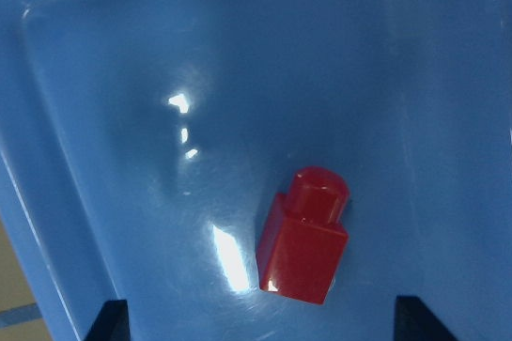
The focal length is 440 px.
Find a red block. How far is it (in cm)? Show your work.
Position in the image: (304, 239)
Edges: (285, 296), (327, 170)
Apparent span = sqrt((327 - 285)^2 + (296 - 170)^2) = 133 px
Actual span: about 6.0 cm
Depth = focal length * actual span / apparent span = 440 * 6.0 / 133 = 19.8 cm
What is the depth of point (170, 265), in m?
0.23
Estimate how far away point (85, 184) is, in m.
0.21
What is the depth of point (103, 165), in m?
0.21
